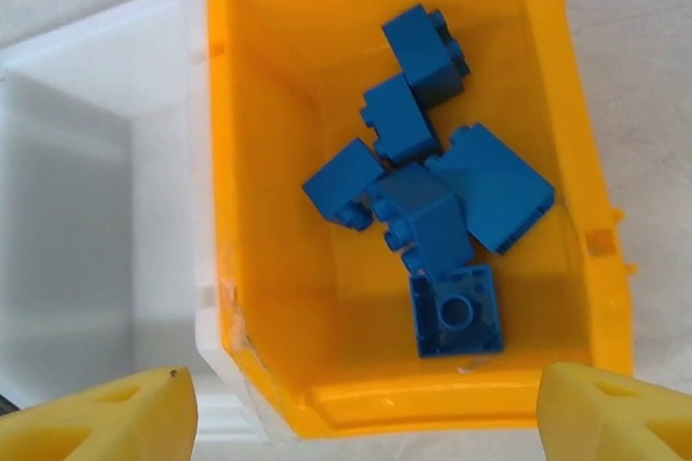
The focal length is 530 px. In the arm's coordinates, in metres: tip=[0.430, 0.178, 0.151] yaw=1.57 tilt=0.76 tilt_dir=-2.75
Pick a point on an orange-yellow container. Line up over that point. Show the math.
Orange-yellow container: pixel (269, 206)
Where the gripper would land: (462, 355)
Gap right in the picture ≈ -0.063 m
Gap up in the picture ≈ 0.054 m
Picture right, in the arm's axes = (cos(yaw), sin(yaw)) = (cos(1.57), sin(1.57)) = (0.001, 1.000)
Picture up, in the arm's axes = (-sin(yaw), cos(yaw)) = (-1.000, 0.001)
Move = gap right * picture right + gap up * picture up = -0.063 * (0.001, 1.000) + 0.054 * (-1.000, 0.001) = (-0.054, -0.063) m
Target = tip + move = (0.430, 0.178) + (-0.054, -0.063) = (0.376, 0.115) m
Distance to move = sqrt((-0.054)^2 + (-0.063)^2) = 0.083 m
Lined up to begin with (within 0.02 m)? 0.083 >= 0.02, so no
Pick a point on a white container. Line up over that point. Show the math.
White container: pixel (81, 206)
Where the gripper would land: (462, 355)
Gap right in the picture ≈ -0.183 m
Gap up in the picture ≈ 0.069 m
Picture right, in the arm's axes = (cos(yaw), sin(yaw)) = (cos(1.57), sin(1.57)) = (0.001, 1.000)
Picture up, in the arm's axes = (-sin(yaw), cos(yaw)) = (-1.000, 0.001)
Move = gap right * picture right + gap up * picture up = -0.183 * (0.001, 1.000) + 0.069 * (-1.000, 0.001) = (-0.069, -0.183) m
Target = tip + move = (0.430, 0.178) + (-0.069, -0.183) = (0.361, -0.005) m
Distance to move = sqrt((-0.069)^2 + (-0.183)^2) = 0.196 m
Lined up to begin with (within 0.02 m)? 0.196 >= 0.02, so no
